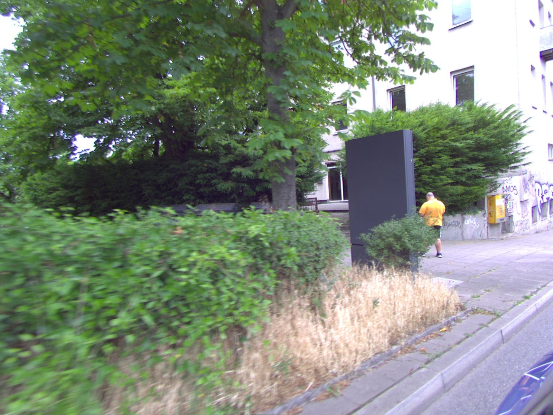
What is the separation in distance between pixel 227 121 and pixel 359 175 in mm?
2707

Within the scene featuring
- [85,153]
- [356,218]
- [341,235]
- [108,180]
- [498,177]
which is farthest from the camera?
[498,177]

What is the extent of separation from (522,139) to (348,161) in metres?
11.8

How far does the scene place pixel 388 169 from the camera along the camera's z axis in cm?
603

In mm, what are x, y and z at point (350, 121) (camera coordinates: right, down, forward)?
(818, -912, 3822)

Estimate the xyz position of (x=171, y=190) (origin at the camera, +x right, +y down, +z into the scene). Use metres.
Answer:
(-3.48, -0.54, 11.19)

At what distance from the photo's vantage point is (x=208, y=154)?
11.2 metres

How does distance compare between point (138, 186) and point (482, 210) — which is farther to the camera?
point (482, 210)

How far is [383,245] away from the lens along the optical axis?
14.6 ft

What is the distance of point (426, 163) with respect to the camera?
38.8 feet

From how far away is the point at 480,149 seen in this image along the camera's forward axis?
38.2ft

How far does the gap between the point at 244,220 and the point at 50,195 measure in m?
13.5

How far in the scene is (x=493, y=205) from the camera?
13.1 metres

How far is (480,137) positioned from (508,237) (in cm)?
429

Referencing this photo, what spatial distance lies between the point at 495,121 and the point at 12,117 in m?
15.4

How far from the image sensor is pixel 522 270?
7169 millimetres

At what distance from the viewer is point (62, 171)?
13.3 meters

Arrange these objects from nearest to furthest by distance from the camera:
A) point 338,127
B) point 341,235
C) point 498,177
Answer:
point 341,235 < point 338,127 < point 498,177

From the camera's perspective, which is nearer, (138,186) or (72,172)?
(138,186)

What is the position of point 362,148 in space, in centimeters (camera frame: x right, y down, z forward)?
(157, -104, 637)

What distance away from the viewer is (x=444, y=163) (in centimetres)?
1117

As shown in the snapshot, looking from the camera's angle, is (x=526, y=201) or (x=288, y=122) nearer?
(x=288, y=122)

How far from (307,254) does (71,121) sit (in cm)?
787
